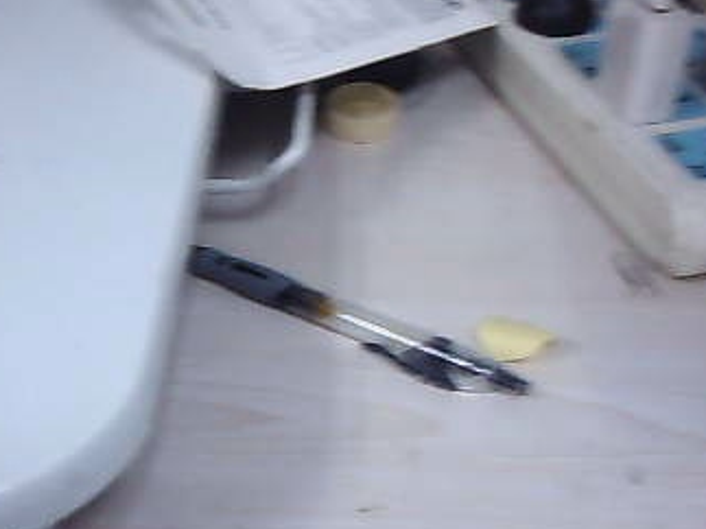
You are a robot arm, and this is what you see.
depth of the spot at (582,36) relative to the spot at (20,64), how much more
Measure in centimetres. Round it. Number only.
8
The spot at (285,453) further away than the power strip seen at (700,156)? (Y/N)
N
Give the depth of the pen seen at (353,322) relative to the camera. Measure in centimetres. Round it. Number only.
33
